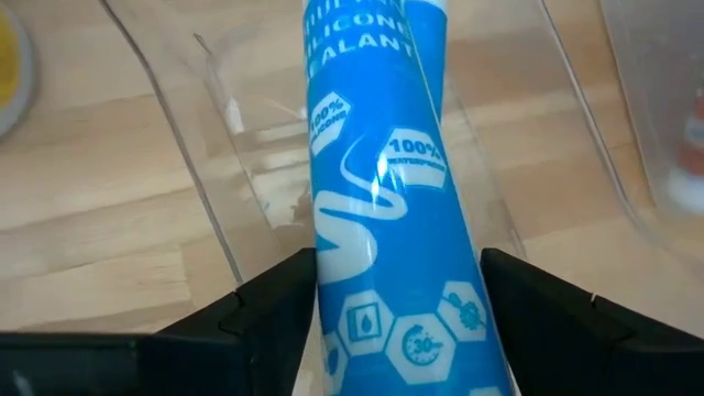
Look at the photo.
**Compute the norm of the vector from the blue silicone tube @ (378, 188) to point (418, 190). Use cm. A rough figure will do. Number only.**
1

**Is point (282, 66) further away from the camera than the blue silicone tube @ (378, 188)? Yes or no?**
Yes

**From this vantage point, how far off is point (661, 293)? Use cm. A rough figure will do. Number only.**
25

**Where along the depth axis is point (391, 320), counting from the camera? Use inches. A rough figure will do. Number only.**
3

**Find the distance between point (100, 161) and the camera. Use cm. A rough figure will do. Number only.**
21

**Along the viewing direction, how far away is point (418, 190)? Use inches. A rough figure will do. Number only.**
4

